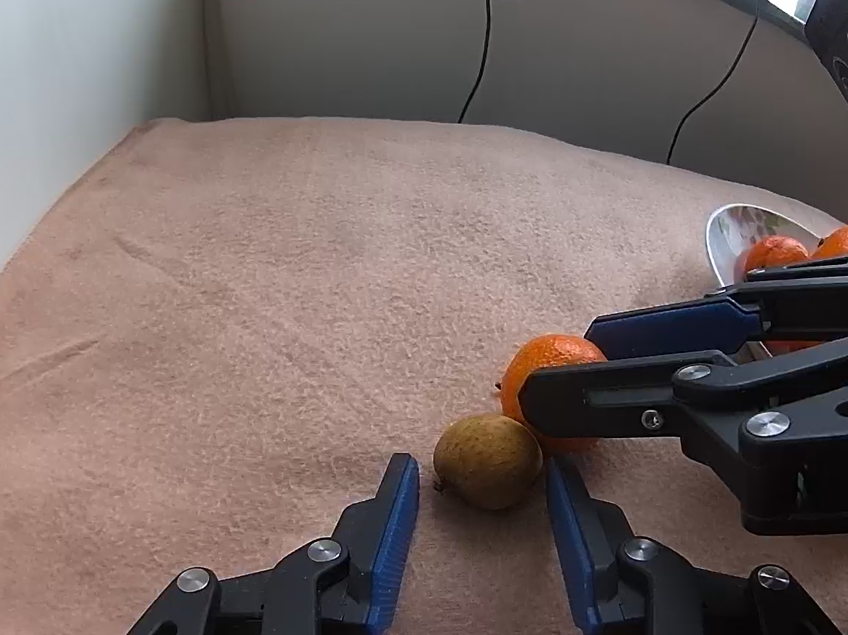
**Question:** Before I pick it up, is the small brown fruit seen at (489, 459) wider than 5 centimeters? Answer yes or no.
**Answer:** no

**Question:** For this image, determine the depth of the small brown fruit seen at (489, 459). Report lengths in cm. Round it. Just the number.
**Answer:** 11

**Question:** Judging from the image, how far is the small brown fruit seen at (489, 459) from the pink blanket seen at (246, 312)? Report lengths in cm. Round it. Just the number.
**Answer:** 11

